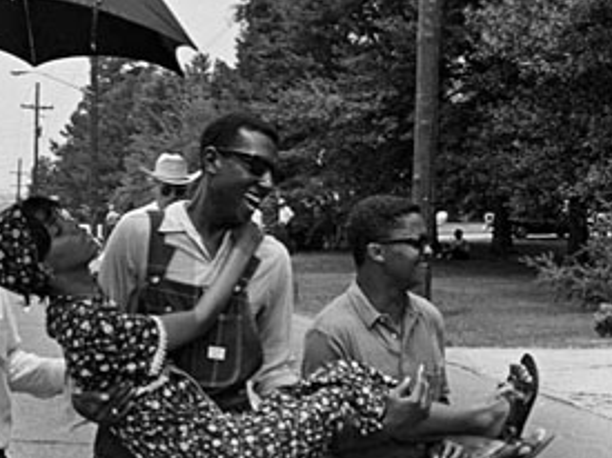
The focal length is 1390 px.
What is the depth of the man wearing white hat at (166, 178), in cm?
691.0
